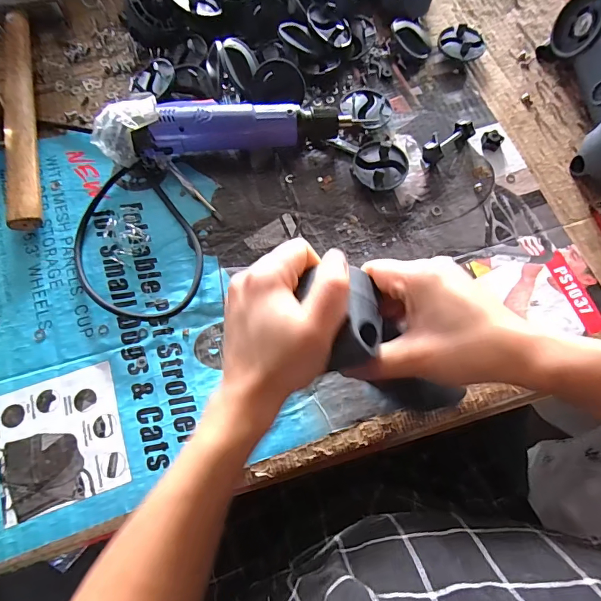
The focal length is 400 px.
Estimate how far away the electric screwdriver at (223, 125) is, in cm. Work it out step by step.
Edge pixels: (93, 140), (377, 107)
True size across the view ≈ 29.5 cm
Size in the image = √((377 − 93)² + (140 − 107)²) = 286 px
Depth = focal length × true size / size in the image = 400 × 29.5 / 286 = 41.3 cm
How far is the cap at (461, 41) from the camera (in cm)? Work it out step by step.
Edge pixels: (437, 43), (485, 43)
True size across the view ≈ 5.9 cm
Size in the image = 485 − 437 = 48 px
Depth = focal length × true size / size in the image = 400 × 5.9 / 48 = 49.2 cm
